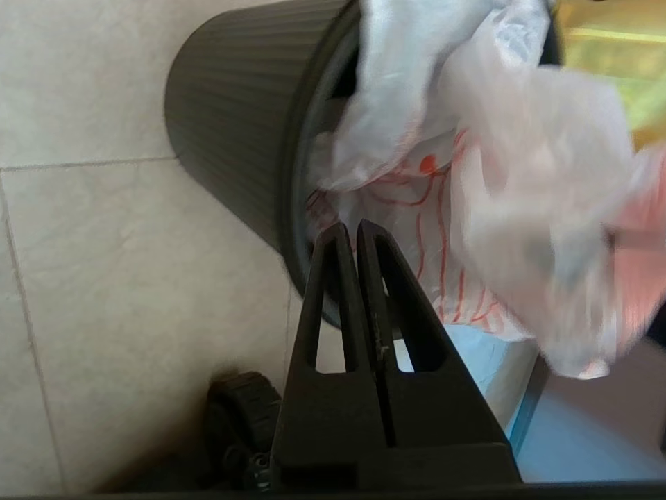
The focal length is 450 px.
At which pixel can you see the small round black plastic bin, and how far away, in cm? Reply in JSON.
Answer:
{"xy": [232, 110], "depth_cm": 29.8}

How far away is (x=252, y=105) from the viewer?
0.268 m

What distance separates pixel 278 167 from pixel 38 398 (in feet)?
1.364

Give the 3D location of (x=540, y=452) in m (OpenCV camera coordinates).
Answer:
(0.609, 0.597, 1.339)

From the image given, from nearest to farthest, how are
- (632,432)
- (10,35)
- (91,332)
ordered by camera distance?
(10,35), (91,332), (632,432)

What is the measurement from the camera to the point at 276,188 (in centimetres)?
23.3

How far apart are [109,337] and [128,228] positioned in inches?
5.01

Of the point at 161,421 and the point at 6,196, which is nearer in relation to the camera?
the point at 6,196

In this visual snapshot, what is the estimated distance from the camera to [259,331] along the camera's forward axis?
0.612 meters

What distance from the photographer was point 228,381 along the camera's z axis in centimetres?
56.5

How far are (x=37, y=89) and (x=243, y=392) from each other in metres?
0.379

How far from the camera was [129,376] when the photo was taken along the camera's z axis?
0.516 m

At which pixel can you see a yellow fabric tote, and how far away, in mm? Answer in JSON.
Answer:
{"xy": [655, 83], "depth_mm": 682}

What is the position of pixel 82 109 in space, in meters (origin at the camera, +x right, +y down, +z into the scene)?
(-0.222, -0.125, 0.391)

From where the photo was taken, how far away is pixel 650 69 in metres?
0.675

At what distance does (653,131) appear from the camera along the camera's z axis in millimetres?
704

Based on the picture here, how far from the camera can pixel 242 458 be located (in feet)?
1.557

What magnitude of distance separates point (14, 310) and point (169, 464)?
25.7 cm

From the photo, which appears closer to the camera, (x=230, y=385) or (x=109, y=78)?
(x=109, y=78)
